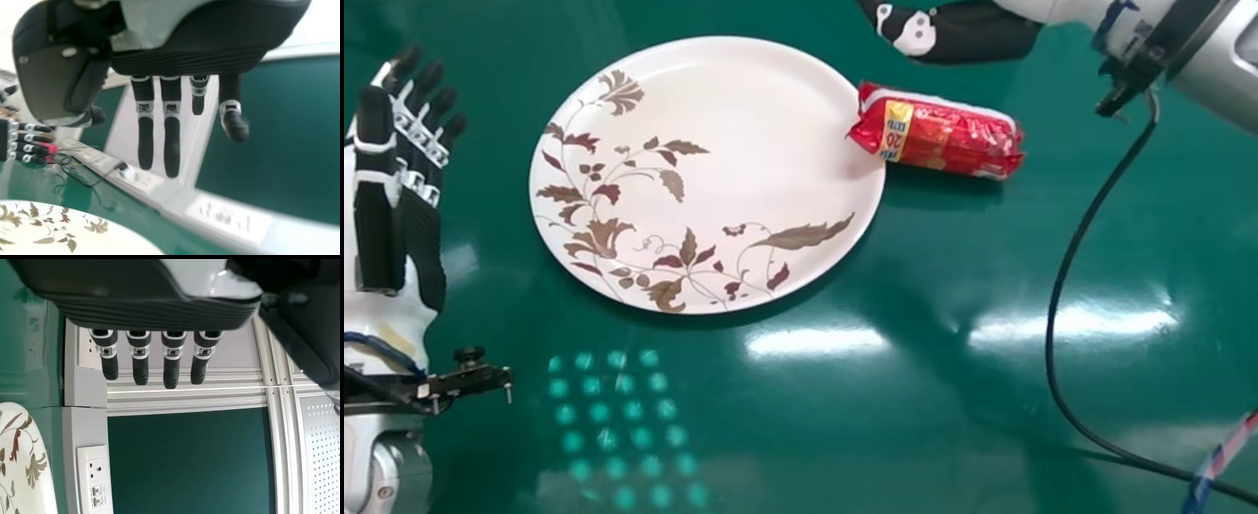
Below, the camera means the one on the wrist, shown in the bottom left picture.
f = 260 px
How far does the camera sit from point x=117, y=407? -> 47.2 cm
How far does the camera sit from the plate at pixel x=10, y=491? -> 15.8 cm
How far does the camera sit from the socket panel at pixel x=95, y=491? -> 38.4 cm
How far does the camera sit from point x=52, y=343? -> 35.6 cm
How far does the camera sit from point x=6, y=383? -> 19.6 cm
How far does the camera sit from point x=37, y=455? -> 21.7 cm
